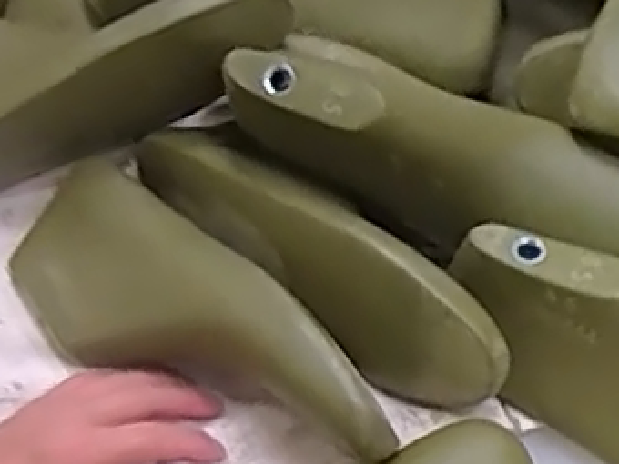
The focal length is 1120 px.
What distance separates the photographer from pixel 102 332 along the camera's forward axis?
577 mm

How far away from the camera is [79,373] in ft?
1.92

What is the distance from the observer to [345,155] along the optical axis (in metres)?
0.56

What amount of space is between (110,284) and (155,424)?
77mm

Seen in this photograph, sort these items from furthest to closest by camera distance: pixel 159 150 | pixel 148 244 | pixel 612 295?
pixel 159 150
pixel 148 244
pixel 612 295

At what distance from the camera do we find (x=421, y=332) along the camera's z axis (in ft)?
1.79

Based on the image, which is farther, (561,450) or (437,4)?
(437,4)

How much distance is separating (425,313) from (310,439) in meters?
0.09

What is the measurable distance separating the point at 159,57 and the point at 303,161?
95mm

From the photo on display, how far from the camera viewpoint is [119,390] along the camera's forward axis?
0.56 meters

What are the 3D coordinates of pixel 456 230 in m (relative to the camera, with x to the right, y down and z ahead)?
(0.076, -0.001, 0.576)

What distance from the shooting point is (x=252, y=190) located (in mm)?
587

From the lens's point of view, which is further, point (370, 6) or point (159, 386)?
point (370, 6)

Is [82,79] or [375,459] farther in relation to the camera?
[82,79]

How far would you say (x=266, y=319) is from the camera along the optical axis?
1.733 feet

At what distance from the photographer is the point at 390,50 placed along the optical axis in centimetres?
66.6

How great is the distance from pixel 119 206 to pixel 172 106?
7.3cm

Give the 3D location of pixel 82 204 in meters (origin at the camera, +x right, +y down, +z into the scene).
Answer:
(-0.123, -0.015, 0.612)

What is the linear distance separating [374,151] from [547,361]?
0.13 m

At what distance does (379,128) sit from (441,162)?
0.117 feet

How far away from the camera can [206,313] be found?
544mm

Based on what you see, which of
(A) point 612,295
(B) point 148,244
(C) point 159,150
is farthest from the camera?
(C) point 159,150

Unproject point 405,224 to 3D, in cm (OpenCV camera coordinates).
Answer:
(5.0, -0.4, 58.4)
